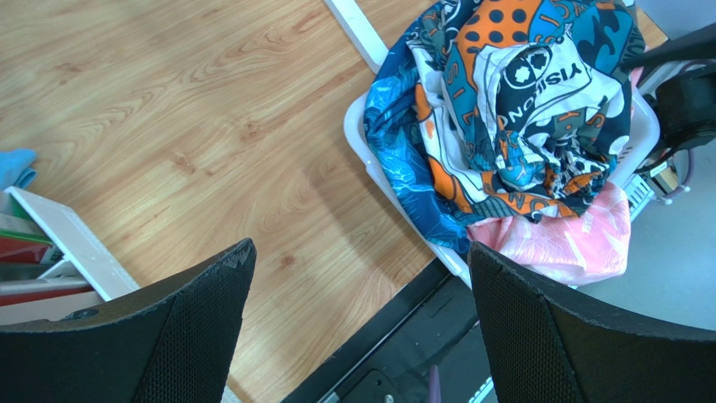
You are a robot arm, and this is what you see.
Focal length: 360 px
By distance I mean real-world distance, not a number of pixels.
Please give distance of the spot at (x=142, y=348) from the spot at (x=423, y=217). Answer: 11.0in
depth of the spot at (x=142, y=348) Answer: 2.9in
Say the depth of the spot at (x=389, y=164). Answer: 13.6in
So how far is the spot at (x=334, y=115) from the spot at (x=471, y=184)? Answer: 9.2in
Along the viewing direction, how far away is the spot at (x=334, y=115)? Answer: 19.1in
